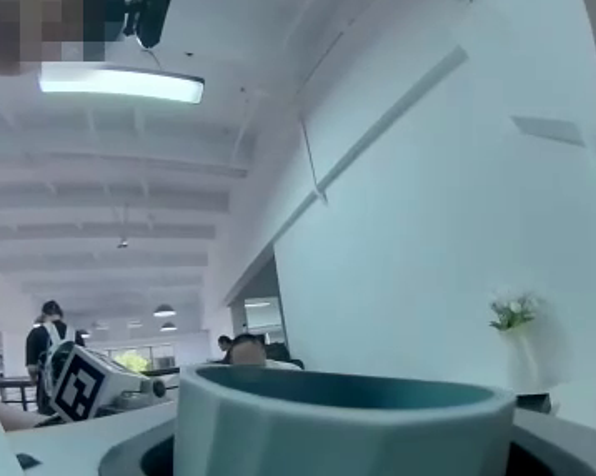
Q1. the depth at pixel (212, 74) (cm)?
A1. 215 centimeters

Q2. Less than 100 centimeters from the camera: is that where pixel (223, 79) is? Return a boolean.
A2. False

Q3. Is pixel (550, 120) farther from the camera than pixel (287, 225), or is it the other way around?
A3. Pixel (287, 225)

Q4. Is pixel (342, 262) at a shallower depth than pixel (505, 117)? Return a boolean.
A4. False

